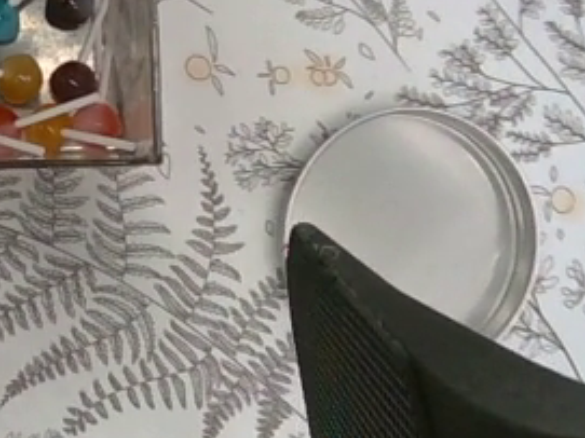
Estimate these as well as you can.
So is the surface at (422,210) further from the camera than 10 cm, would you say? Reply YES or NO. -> YES
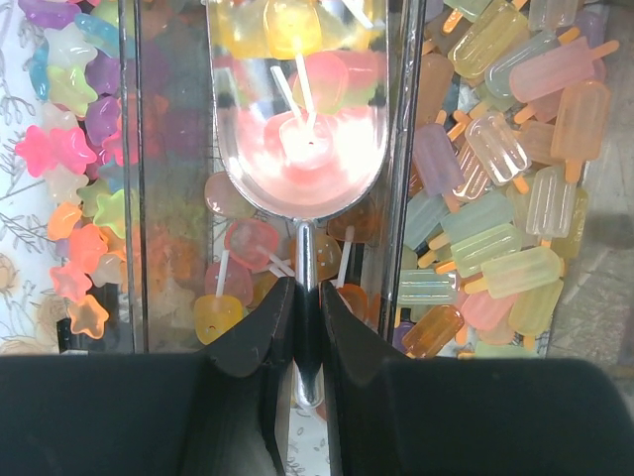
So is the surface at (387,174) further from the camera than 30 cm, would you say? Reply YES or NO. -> NO
